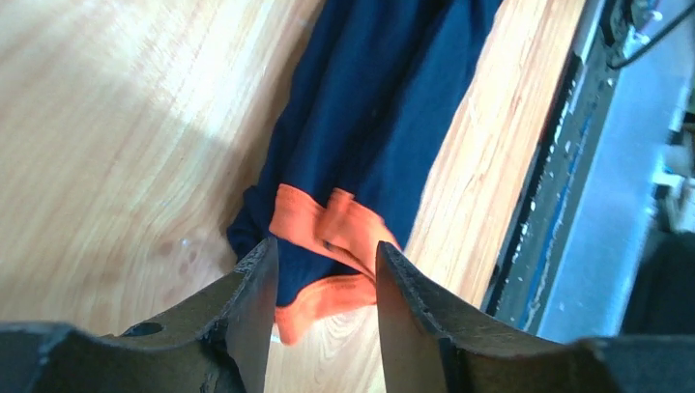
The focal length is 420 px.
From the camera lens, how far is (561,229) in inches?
17.81

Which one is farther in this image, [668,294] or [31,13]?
[668,294]

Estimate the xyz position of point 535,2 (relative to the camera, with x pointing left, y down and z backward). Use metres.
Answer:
(-0.143, -0.148, -0.324)

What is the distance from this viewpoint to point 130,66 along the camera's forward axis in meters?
0.131

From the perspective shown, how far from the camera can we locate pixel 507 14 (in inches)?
11.75

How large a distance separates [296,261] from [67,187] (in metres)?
0.088

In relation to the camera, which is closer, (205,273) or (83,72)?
(83,72)

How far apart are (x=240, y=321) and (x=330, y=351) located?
15.7 centimetres

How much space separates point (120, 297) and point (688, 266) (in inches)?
40.47

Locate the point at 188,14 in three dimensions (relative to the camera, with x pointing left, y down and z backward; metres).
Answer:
(0.055, -0.063, -0.141)

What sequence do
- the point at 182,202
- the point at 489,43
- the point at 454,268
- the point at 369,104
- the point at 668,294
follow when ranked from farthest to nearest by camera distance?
the point at 668,294 → the point at 454,268 → the point at 489,43 → the point at 369,104 → the point at 182,202

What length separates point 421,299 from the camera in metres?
0.093

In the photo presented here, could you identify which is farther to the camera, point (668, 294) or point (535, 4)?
point (668, 294)

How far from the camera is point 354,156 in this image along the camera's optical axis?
17.3cm

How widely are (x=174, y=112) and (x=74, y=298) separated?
0.070 m

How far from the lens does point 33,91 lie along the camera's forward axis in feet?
0.375

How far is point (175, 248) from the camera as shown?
15.4 cm

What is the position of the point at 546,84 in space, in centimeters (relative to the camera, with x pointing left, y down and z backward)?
(-17.2, -9.7, -36.8)

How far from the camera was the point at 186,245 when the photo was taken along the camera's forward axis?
0.514ft

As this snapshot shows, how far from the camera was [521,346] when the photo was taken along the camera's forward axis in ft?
0.213

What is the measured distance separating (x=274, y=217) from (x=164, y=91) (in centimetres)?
6.1

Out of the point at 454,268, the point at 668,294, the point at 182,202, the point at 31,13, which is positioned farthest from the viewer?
the point at 668,294

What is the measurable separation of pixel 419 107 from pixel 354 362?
152 mm
